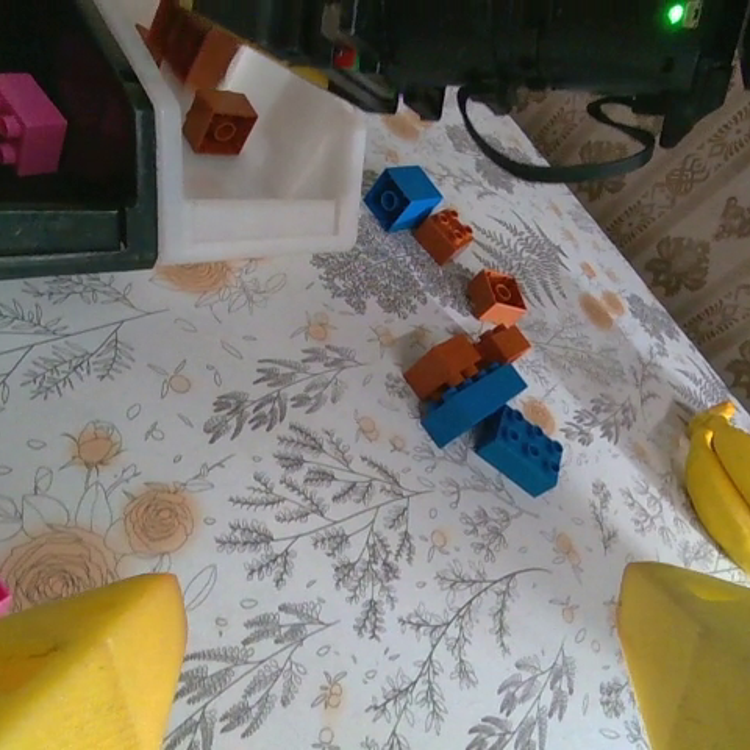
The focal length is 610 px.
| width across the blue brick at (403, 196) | 4.7 centimeters |
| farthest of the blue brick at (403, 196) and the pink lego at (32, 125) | the blue brick |
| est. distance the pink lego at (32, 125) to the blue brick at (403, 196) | 22.6 centimeters |
